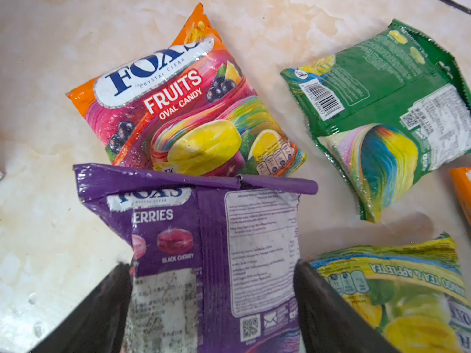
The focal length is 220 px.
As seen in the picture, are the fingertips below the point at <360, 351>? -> No
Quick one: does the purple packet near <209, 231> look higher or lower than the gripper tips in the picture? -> Higher
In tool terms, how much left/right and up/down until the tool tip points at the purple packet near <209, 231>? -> Left by 0.2 centimetres; up by 0.9 centimetres
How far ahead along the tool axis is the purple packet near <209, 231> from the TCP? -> About 1.5 centimetres
